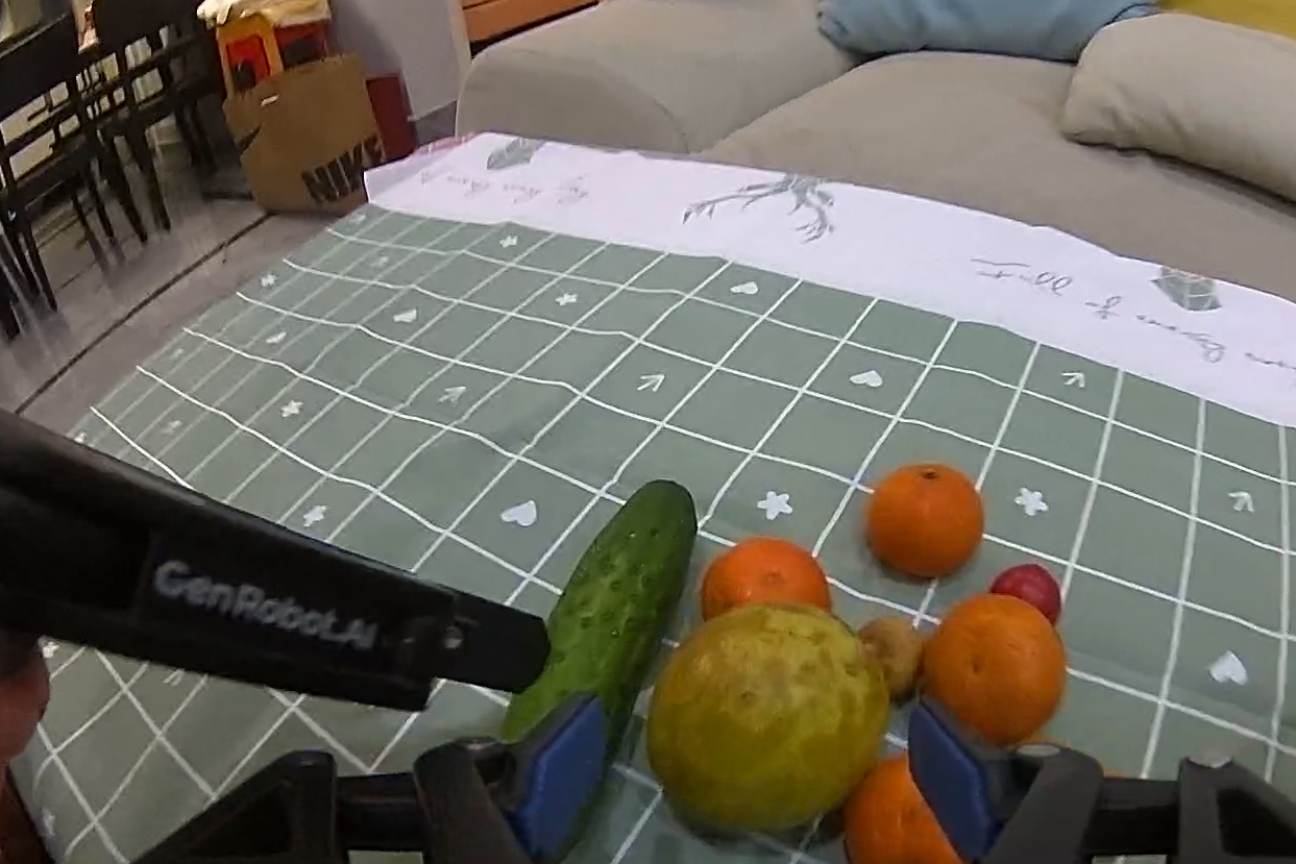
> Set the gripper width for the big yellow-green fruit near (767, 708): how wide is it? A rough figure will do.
About 7 centimeters
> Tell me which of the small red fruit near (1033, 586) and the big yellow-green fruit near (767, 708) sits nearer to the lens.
The big yellow-green fruit
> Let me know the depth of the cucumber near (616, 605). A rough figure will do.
About 25 centimeters
